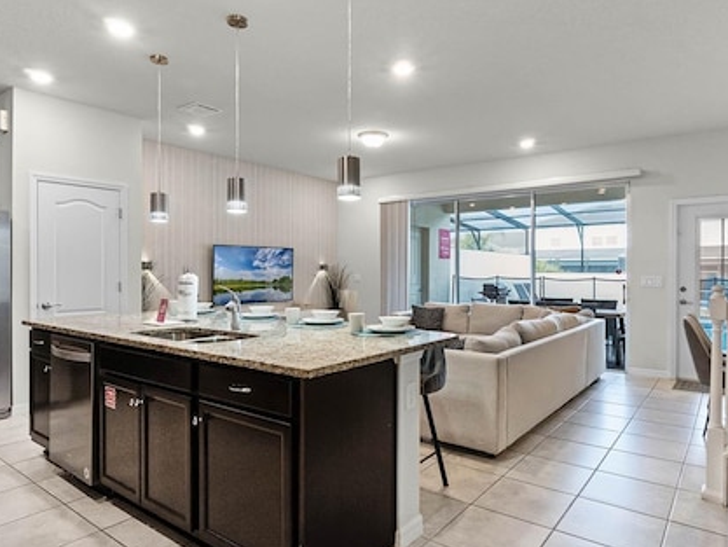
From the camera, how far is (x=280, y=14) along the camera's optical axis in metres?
2.98

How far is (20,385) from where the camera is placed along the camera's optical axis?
4.38 m

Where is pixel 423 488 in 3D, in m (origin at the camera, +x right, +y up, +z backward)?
(0.34, -1.22, -2.81)

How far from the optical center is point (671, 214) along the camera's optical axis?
5.38 m

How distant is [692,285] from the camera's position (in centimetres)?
534

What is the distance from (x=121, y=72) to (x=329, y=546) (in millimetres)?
3700

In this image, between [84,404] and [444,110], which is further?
[444,110]

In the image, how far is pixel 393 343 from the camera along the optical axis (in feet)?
7.24

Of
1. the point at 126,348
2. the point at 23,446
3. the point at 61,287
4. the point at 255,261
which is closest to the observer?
the point at 126,348

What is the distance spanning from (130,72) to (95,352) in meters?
2.34

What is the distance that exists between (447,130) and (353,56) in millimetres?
2039

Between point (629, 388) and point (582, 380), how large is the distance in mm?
731

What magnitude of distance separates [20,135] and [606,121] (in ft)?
17.7

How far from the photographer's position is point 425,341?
2.28 metres

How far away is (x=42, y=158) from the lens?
14.3 feet

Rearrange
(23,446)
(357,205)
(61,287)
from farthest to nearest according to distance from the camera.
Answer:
(357,205) > (61,287) > (23,446)

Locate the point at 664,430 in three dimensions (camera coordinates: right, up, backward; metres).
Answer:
(2.30, -1.20, -3.72)

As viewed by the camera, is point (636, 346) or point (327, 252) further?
point (327, 252)

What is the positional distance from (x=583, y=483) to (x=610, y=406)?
1.83 m

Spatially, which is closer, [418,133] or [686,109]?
[686,109]

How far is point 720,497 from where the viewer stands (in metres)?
2.56

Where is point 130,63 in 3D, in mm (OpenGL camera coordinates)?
(-1727, 1552, -3714)

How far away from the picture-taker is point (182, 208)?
6163mm
